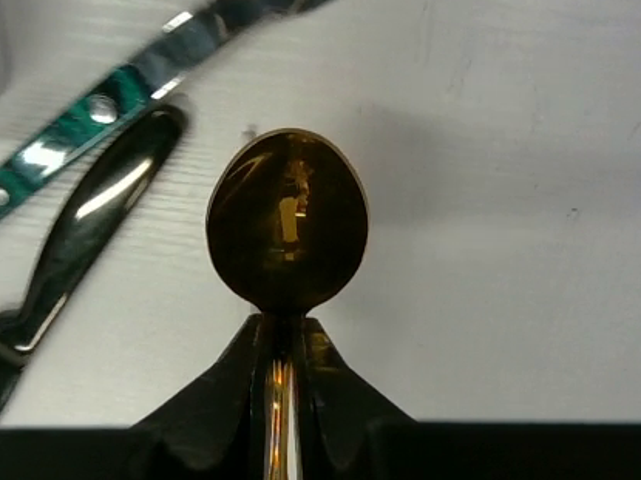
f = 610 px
Query: how far is pixel (427, 150) from pixel (142, 53) in real life
Roughly is fine.
Result: approximately 8 centimeters
Query: Please tell me the depth of pixel (427, 150) as seen from the camera. Roughly is fine.
Result: approximately 16 centimeters
Query: Does pixel (184, 261) lie beyond 40 centimeters of the camera? (yes/no)
Result: no
Query: Along the viewing direction, how far away is pixel (465, 87)? Roughly is fine.
Result: approximately 15 centimeters
Query: Give me the depth of pixel (142, 53). Roughly is fine.
Result: approximately 15 centimeters
